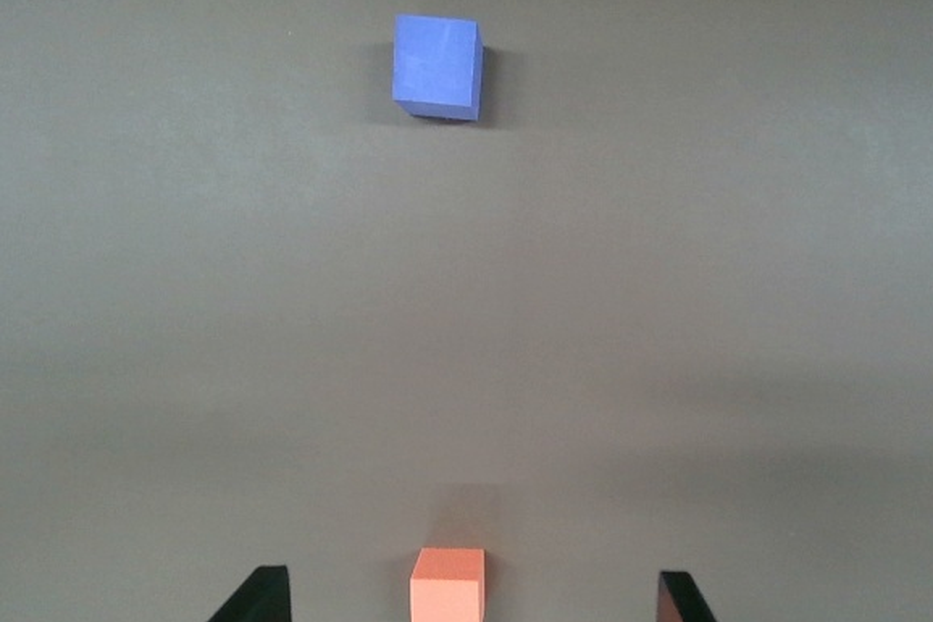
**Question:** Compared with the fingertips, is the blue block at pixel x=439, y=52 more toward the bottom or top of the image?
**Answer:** The blue block at pixel x=439, y=52 is nearer the top of the image than the fingertips.

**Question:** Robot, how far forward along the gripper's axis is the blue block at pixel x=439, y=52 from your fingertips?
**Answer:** About 32.6 centimeters.

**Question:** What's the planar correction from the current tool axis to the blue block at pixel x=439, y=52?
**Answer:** The in-plane displacement from the gripper axis to the blue block at pixel x=439, y=52 amounts to 4.6 centimeters left and 24.7 centimeters up.

